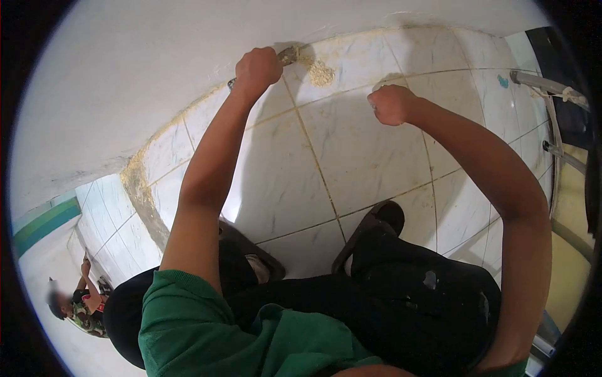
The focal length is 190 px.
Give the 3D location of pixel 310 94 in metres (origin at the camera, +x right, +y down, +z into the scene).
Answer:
(0.013, -0.223, 0.414)

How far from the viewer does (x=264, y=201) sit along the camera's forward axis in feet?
1.606

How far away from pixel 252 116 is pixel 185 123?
20.3 cm

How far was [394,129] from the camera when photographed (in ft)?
1.423

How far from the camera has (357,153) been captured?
45.2cm

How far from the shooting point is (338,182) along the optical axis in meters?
0.474

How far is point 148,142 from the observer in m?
0.449

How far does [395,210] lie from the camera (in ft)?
1.538

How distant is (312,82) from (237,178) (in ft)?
0.980

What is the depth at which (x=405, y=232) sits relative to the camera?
1.648ft

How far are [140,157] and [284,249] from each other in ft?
1.848

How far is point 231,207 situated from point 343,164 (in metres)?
0.315

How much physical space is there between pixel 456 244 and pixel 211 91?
3.015 ft

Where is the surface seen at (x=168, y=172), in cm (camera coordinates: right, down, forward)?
(-41.2, -5.2, 47.2)

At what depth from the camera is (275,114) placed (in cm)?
43.0

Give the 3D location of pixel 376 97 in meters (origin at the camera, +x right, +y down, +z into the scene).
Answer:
(0.132, -0.171, 0.312)

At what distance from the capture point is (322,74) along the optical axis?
1.290 feet
